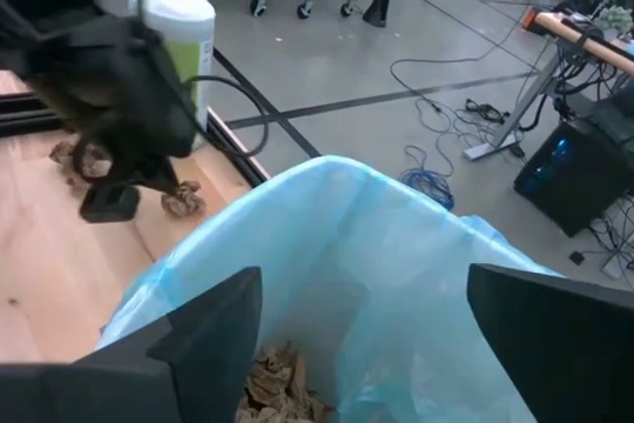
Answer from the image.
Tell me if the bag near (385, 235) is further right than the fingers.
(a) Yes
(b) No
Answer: (a) Yes
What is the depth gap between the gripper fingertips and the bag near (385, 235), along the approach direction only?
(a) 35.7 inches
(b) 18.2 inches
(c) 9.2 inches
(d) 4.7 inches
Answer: (d) 4.7 inches
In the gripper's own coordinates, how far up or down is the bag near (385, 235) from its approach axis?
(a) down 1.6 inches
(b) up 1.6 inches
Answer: (a) down 1.6 inches
